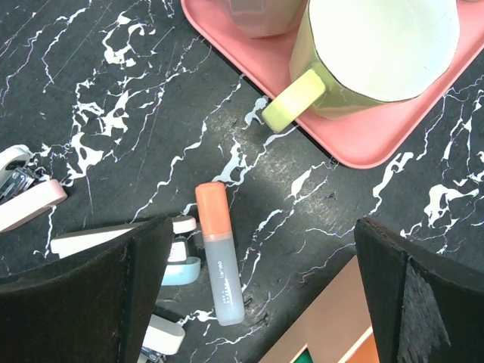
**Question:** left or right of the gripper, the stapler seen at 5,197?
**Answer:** left

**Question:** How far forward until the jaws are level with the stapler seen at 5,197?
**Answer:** approx. 0.066 meters

